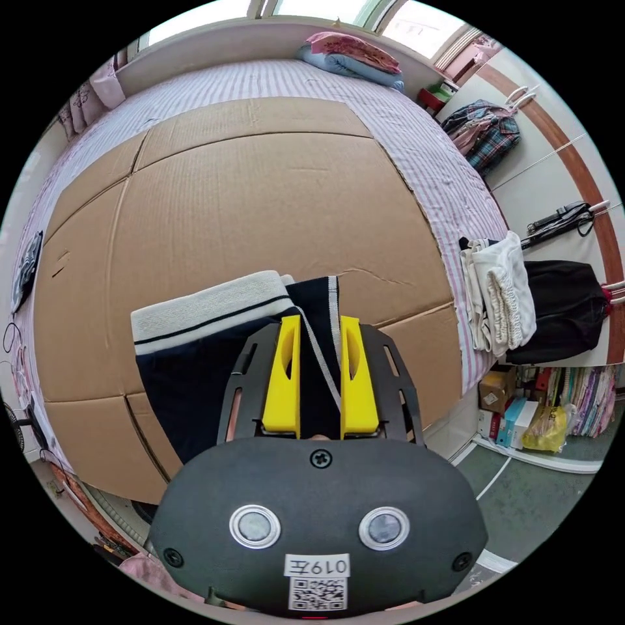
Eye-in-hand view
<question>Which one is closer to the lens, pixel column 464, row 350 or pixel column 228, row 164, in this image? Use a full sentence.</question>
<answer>Of pixel column 228, row 164 and pixel column 464, row 350, the one nearer the lens is pixel column 228, row 164.</answer>
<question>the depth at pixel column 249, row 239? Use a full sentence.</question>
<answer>Pixel column 249, row 239 is at a depth of 36.4cm.</answer>
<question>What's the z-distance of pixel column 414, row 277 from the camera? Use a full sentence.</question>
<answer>Pixel column 414, row 277 sits 44.3cm from the camera.</answer>
